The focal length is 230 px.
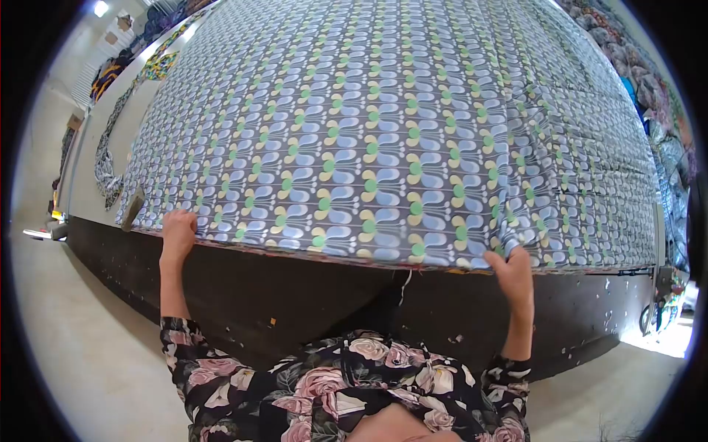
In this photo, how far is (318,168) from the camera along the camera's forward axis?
15.90 inches

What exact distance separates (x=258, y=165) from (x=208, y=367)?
1.263ft

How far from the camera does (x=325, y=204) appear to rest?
0.387 meters

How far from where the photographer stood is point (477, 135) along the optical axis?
1.259 ft

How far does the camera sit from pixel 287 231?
38.0cm

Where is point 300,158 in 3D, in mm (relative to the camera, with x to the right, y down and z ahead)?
(-113, -137, 411)

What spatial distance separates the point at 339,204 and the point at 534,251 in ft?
1.241

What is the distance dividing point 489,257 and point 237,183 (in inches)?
19.75

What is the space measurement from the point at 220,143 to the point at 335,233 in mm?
372

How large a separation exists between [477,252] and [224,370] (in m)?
0.442

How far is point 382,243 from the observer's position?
0.361 m

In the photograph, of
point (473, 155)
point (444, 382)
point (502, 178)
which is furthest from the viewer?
point (473, 155)

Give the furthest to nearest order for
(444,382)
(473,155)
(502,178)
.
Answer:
(473,155) → (502,178) → (444,382)

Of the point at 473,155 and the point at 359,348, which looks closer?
the point at 359,348

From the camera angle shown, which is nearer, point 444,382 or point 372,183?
point 444,382

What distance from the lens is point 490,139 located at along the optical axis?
373 millimetres

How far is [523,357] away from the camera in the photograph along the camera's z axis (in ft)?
0.870

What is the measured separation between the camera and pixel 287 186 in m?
0.404

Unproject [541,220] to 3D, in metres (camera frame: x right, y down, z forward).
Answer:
(0.359, -0.020, 0.337)

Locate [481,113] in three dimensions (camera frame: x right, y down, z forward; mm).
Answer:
(261, -247, 382)

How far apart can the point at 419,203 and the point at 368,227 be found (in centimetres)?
9.5

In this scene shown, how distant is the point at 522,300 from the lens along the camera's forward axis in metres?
0.264

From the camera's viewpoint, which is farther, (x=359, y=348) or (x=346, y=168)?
(x=346, y=168)
